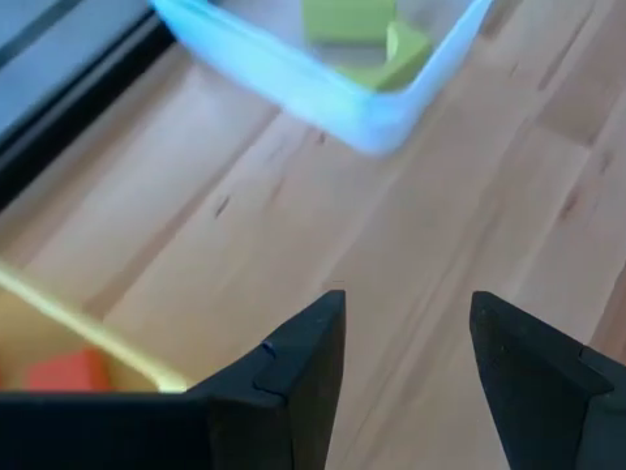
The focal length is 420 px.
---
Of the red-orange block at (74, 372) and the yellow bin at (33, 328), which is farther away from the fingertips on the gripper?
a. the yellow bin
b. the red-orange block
a.
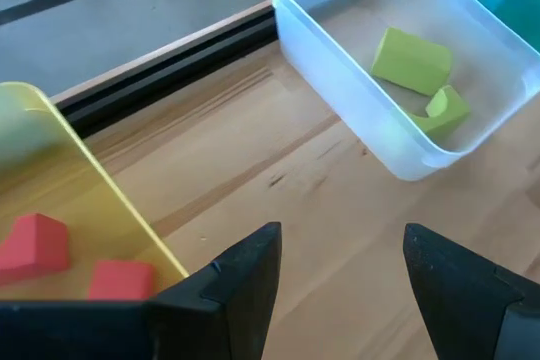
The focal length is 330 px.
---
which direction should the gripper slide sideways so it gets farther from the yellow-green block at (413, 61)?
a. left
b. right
a.
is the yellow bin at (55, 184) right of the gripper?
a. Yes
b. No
b.
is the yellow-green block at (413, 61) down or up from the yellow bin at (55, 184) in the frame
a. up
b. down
a.
